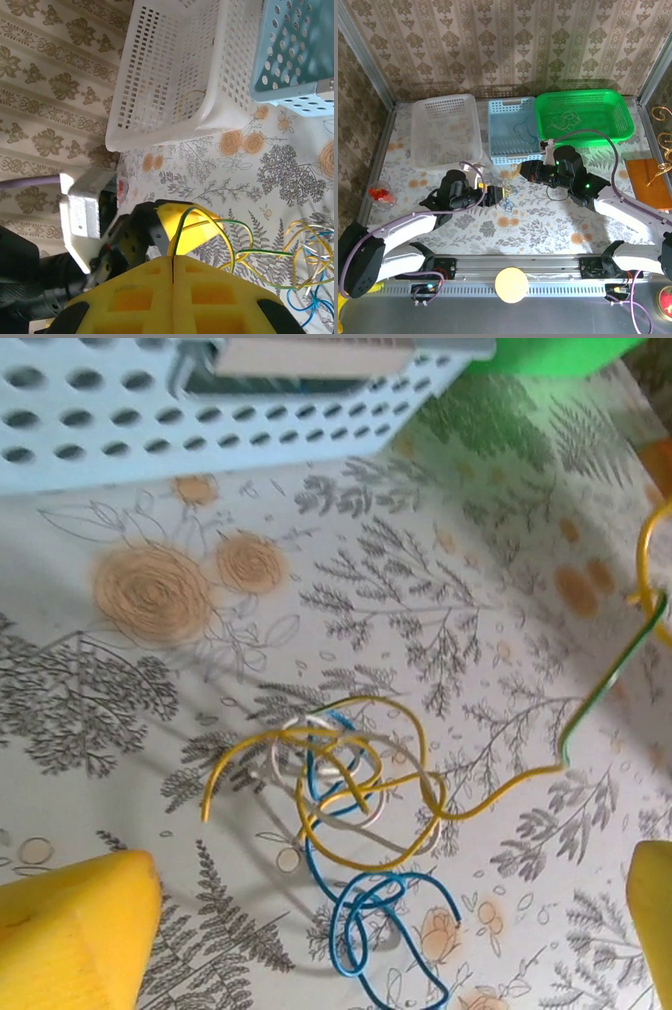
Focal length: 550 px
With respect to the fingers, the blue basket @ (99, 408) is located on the left.
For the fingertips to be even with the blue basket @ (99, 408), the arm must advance 10.7 centimetres.
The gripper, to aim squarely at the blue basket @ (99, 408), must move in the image up.
